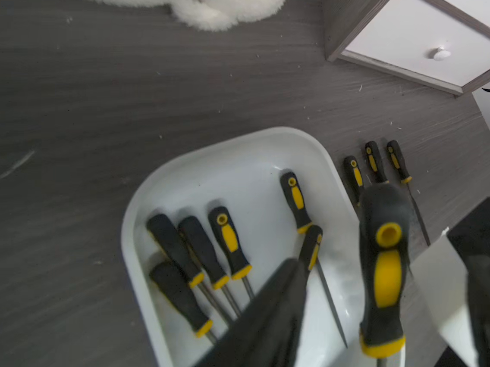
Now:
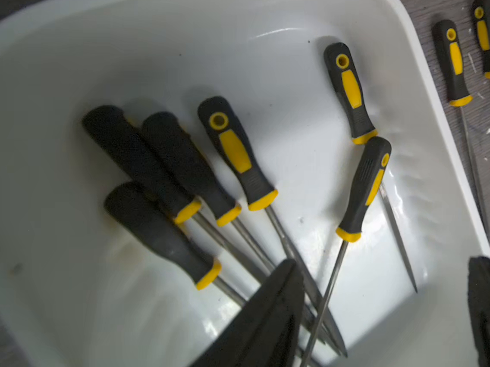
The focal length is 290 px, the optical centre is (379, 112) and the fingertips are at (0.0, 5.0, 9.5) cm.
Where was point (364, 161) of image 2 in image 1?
[306, 241]
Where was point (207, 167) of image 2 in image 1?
[212, 250]
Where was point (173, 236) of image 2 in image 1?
[187, 296]
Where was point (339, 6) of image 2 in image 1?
[290, 152]
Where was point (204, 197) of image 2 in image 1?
[208, 270]
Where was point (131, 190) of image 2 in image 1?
[168, 266]
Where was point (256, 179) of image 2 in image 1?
[239, 256]
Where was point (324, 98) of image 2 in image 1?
[281, 205]
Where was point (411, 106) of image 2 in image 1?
[331, 200]
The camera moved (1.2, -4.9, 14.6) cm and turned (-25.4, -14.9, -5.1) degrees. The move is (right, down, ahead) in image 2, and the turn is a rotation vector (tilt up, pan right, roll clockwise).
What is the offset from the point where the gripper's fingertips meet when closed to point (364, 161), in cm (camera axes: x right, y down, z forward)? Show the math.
In image 1: (306, 241)
Lens distortion: small, but non-square pixels can throw off triangulation
Depth ~ 17.2 cm
Right of the camera ~ -0.9 cm
Down from the camera ~ 2.7 cm
From the fingertips = (right, down, depth) - fingertips = (-0.9, 2.7, 17.2) - (0.0, 5.0, 9.5) = (-0.9, -2.3, 7.7) cm
Between the fingers? no
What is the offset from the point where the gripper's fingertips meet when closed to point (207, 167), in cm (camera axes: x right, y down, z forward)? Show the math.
In image 1: (212, 250)
Lens distortion: small
With the camera's turn undone = (212, 250) rotated by (25.4, 14.9, 5.1) degrees = (307, 96)
Shift in x = 307 - 207 = 100 px
Pixels from centre = 307 - 379 = -72 px
Depth = (focal length * move right - pixels from centre * move ahead) / shift = (290 * 1.2 - (-72) * 14.6) / 100 = (348 - (-1051.2)) / 100 = 1399.2 / 100 = 14.0 cm
Right of the camera ~ -8.4 cm
Down from the camera ~ 2.5 cm
From the fingertips = (right, down, depth) - fingertips = (-8.4, 2.5, 14.0) - (0.0, 5.0, 9.5) = (-8.4, -2.5, 4.5) cm
Between the fingers? no
